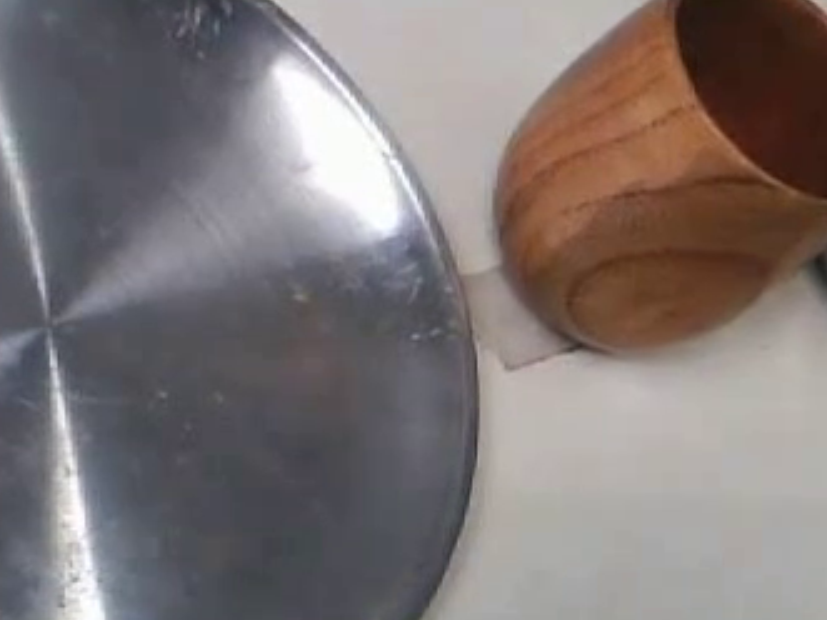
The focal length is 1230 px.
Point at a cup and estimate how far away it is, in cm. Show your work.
Location: (695, 158)
Edge pixels: (590, 51), (779, 281)
Size in the image = sqrt((779 - 590)**2 + (281 - 51)**2) = 298 px
Actual size ~ 7.0 cm
Distance from the camera = focal length * actual size / size in the image = 1230 * 7.0 / 298 = 28.9 cm
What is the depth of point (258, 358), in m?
0.277
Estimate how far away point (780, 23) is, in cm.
30.3
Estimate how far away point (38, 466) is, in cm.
24.8
